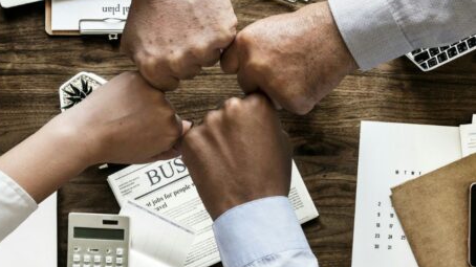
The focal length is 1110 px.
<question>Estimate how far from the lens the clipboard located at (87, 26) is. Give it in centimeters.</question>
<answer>Maybe 146.0 cm.</answer>
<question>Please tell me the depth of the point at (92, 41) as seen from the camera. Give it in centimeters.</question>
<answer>Somewhere near 146.7 cm.</answer>
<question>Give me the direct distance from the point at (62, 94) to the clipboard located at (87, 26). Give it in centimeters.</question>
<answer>I'd say 9.5 cm.</answer>
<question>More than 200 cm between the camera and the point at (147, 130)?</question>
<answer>no</answer>
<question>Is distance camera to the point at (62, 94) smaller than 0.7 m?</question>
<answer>no</answer>
